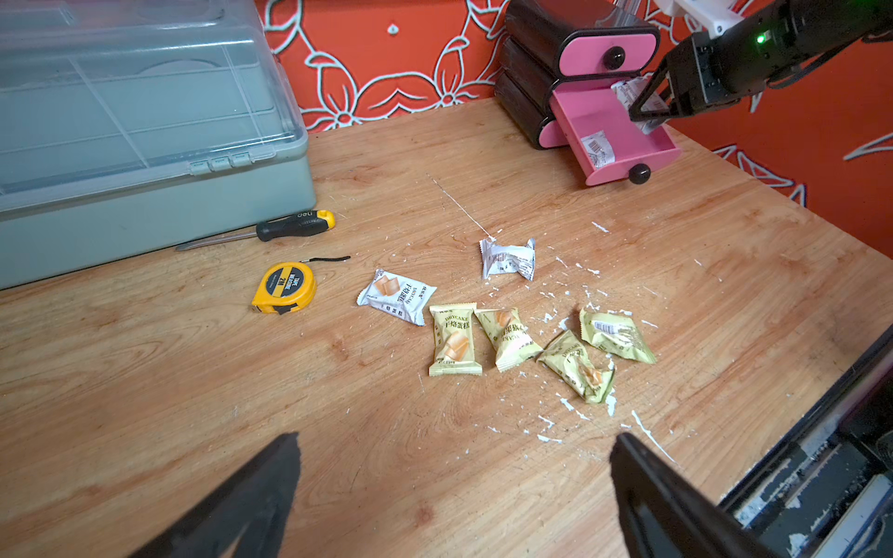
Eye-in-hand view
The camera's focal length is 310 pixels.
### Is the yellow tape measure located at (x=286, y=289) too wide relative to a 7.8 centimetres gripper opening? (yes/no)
no

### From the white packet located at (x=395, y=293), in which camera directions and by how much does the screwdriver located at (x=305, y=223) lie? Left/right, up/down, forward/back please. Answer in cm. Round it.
left: 13 centimetres / up: 8 centimetres / forward: 5 centimetres

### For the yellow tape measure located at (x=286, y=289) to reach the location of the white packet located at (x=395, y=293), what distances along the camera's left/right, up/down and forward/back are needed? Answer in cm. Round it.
right: 12 centimetres / down: 1 centimetre / forward: 1 centimetre

